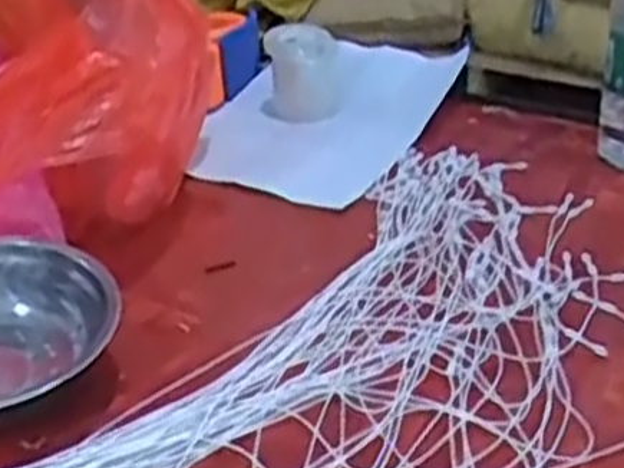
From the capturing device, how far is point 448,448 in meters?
0.58

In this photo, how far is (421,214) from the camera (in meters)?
0.82

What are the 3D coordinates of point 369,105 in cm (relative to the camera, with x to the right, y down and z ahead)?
(5.5, -12.3, 100.9)

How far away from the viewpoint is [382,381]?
627 mm

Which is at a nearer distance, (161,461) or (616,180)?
(161,461)

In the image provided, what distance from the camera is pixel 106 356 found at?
25.99 inches

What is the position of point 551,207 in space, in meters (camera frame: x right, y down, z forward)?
(0.187, -0.021, 0.830)

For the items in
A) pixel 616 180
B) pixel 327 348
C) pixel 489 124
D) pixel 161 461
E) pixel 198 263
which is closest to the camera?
pixel 161 461

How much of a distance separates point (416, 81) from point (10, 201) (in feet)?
1.43

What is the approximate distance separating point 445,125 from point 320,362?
13.94 inches

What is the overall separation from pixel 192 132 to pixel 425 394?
344 mm

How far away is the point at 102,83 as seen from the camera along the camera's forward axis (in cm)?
71.7

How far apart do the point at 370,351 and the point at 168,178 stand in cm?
26.5

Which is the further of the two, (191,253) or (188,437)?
(191,253)

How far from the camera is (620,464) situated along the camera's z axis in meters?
0.56

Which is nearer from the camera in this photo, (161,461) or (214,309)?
(161,461)

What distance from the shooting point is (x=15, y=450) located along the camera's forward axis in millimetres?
591

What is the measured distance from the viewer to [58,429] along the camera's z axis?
607mm

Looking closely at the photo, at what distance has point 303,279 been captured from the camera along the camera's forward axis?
74.9 cm

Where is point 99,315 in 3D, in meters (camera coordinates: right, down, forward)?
(-0.134, 0.051, 0.658)

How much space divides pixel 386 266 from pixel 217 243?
140 mm

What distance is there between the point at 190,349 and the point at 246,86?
0.42 m

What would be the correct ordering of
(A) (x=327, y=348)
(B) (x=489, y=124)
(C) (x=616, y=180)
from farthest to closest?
1. (B) (x=489, y=124)
2. (C) (x=616, y=180)
3. (A) (x=327, y=348)
